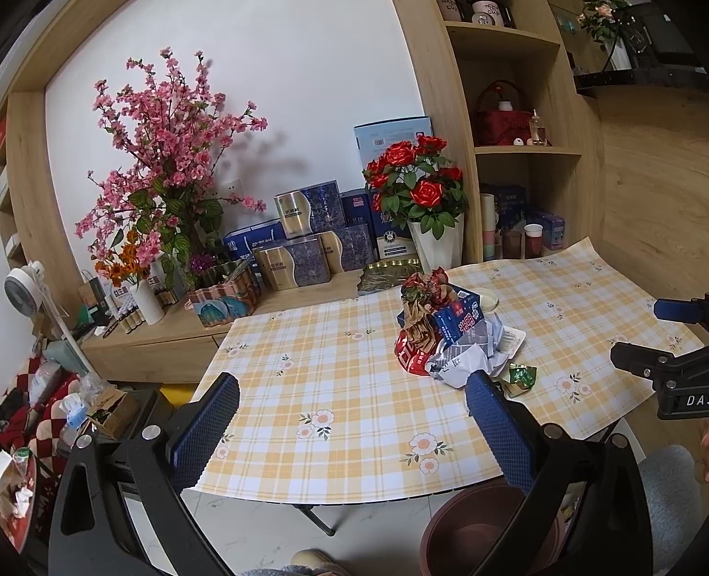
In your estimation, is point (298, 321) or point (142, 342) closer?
point (298, 321)

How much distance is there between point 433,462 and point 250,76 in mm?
1284

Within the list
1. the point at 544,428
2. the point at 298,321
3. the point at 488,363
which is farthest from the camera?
the point at 298,321

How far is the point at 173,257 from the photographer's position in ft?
3.246

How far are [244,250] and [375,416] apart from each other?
0.853 meters

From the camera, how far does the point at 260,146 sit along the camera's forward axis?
95.1 cm

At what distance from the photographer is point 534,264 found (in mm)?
731

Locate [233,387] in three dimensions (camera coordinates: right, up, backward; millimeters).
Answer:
(-48, -40, -100)

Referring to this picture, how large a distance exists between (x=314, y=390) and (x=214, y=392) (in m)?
0.437

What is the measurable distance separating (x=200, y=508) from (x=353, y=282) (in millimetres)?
1007

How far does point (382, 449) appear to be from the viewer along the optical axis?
0.358m

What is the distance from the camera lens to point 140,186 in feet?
2.371

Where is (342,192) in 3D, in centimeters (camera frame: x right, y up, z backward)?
(-4.6, 36.9, -103.4)

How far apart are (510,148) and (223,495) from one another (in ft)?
3.201

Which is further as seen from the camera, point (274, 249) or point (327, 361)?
point (274, 249)

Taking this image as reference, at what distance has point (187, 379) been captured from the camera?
38.08 inches

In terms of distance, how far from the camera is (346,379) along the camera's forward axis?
1.656 ft

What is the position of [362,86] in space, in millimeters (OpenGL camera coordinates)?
(34, 750, -844)

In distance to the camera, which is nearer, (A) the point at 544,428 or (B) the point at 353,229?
(A) the point at 544,428

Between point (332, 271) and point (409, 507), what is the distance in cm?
84.2

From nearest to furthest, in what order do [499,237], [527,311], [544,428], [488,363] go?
[544,428]
[488,363]
[527,311]
[499,237]

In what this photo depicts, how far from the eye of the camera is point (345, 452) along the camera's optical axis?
366mm

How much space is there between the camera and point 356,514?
0.632 meters
